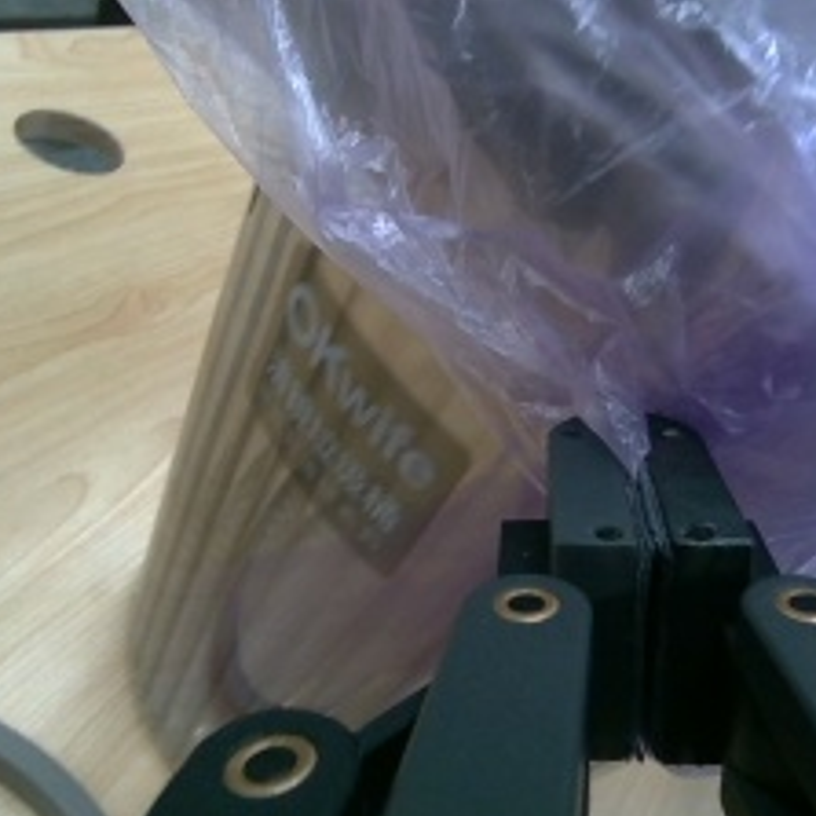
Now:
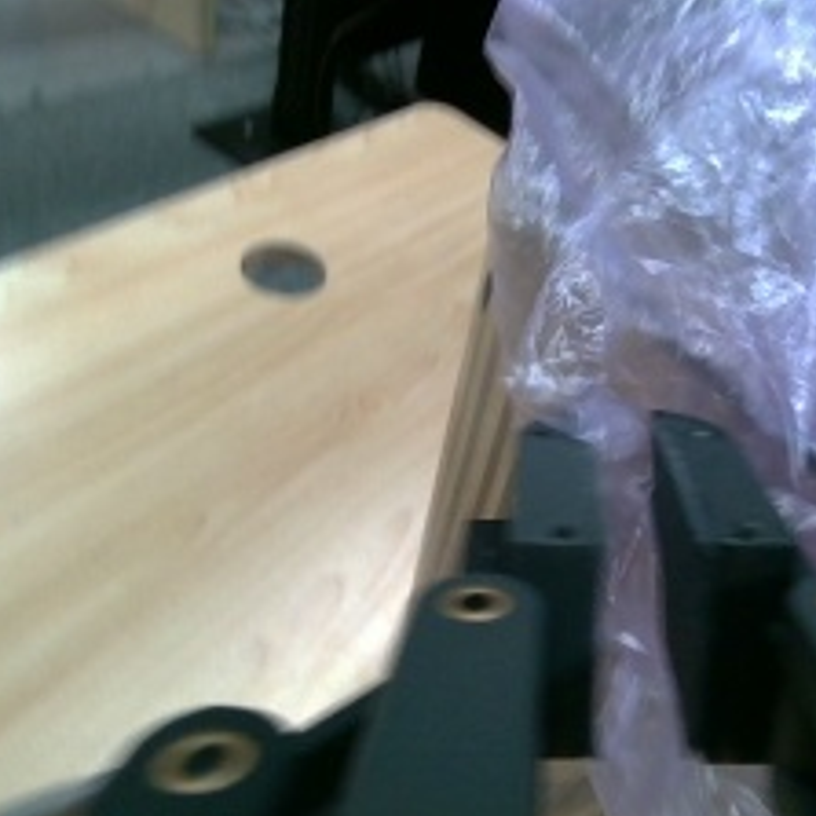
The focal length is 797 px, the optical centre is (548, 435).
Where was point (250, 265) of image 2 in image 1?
[27, 127]
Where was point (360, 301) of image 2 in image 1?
[157, 195]
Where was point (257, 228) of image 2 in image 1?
[44, 91]
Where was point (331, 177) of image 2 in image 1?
[144, 62]
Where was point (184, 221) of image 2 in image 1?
out of view
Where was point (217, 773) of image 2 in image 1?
on the gripper
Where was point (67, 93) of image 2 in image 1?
out of view
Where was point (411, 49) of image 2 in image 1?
out of view
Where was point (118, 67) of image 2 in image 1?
out of view
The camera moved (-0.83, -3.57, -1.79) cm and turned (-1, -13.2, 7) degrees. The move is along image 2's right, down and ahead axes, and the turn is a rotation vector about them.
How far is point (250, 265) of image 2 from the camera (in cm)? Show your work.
Same point in image 1: (27, 127)
Lens distortion: small
Corrected for the turn = (27, 127) rotated by (1, 13.2, -7) degrees = (227, 195)
Parallax in y = 195 - 265 = -70 px
Pixels from centre = 195 - 435 = -240 px
Depth = (focal length × move down - pixels from centre × move ahead) / parallax = (797 × (-3.57) - (-240) × (-1.79)) / (-70) = (-2845.29 - 429.6) / (-70) = -3274.89 / (-70) = 46.8 cm
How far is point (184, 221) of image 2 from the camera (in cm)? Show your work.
Same point in image 1: out of view, so can't triangulate
Depth by eye ≈ 47.3 cm
